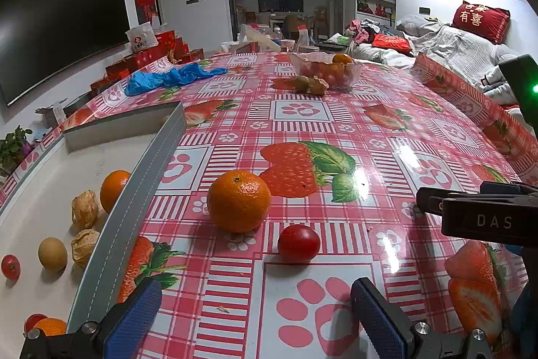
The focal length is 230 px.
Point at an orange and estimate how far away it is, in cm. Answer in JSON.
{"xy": [239, 198], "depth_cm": 12.7}
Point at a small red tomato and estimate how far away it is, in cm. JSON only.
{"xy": [299, 243], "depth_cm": 11.9}
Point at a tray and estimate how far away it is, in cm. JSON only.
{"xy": [138, 141], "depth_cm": 24.1}
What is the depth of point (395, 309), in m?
0.074
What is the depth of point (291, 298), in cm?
11.5
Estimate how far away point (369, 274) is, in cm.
11.9
